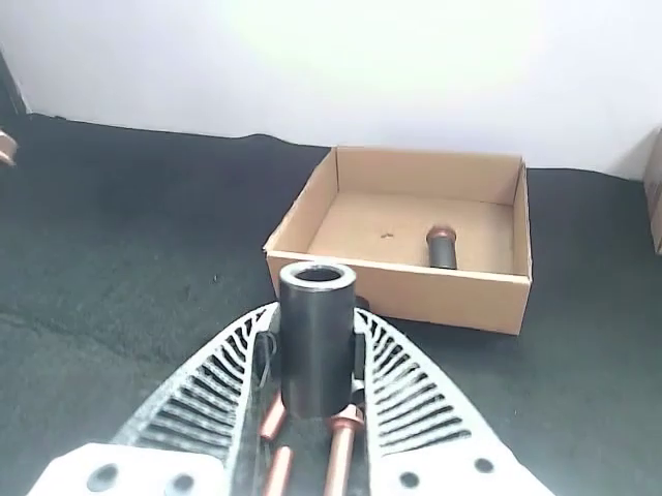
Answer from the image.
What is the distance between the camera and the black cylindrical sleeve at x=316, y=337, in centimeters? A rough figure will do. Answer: 11 cm
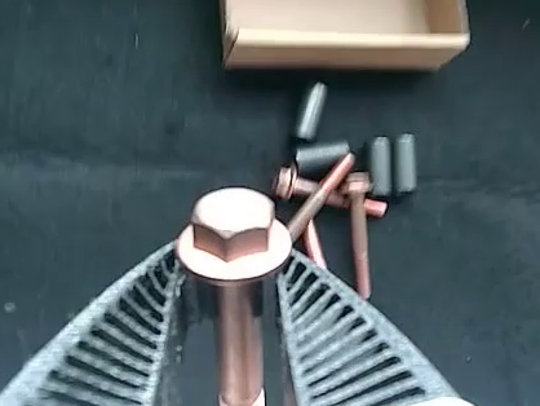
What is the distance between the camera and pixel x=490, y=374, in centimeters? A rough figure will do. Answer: 38 cm
